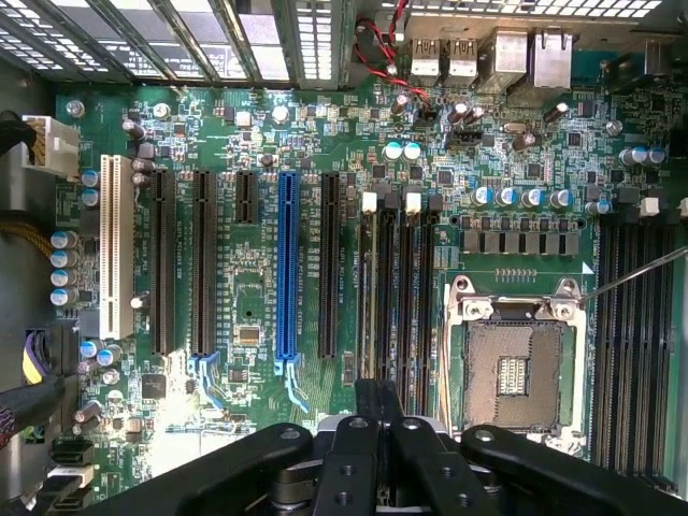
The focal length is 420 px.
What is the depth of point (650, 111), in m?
0.216
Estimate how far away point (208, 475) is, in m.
0.082
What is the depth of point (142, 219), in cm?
20.8
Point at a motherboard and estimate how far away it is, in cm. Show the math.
Pixel: (281, 247)
Edges: (54, 294), (599, 259)
Size in pixels = √((599 - 54)² + (294 - 259)²) = 546 px
Real size ≈ 27.1 cm
Depth = focal length · real size / size in pixels = 420 · 27.1 / 546 = 20.8 cm
